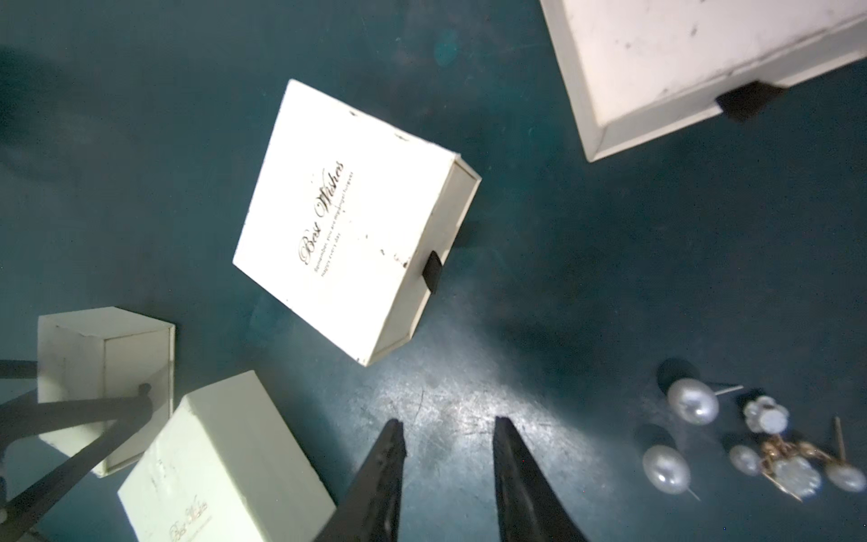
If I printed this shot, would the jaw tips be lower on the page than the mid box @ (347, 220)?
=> yes
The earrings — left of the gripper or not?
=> no
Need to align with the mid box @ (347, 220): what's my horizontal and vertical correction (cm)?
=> left: 3.4 centimetres; up: 5.2 centimetres
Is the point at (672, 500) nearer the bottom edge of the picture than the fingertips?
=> yes
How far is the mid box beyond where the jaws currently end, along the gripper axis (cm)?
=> roughly 4.7 centimetres
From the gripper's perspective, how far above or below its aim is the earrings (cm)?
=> down: 1.2 centimetres
